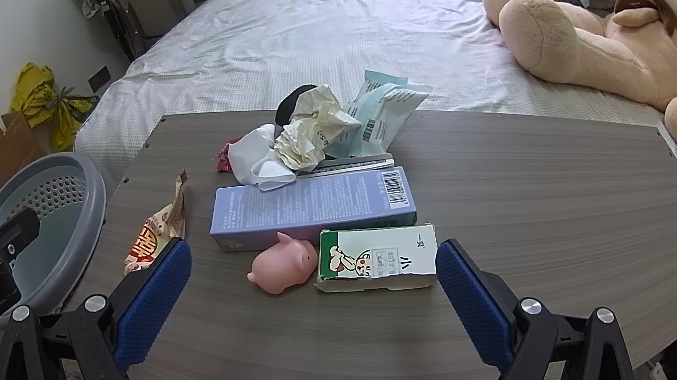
Query: If a depth cutoff kept only the closer of the large teddy bear seen at <558, 32> and the pink toy pig seen at <287, 263>, would the large teddy bear seen at <558, 32> be cut out?
Result: yes
Query: Which side of the frame, left or right, would you cut away to lose the pink toy pig seen at <287, 263> while keeping the large teddy bear seen at <558, 32>?
Result: left
Query: To look directly at the large teddy bear seen at <558, 32>, should a person facing the camera head-on turn left or right?
Result: left
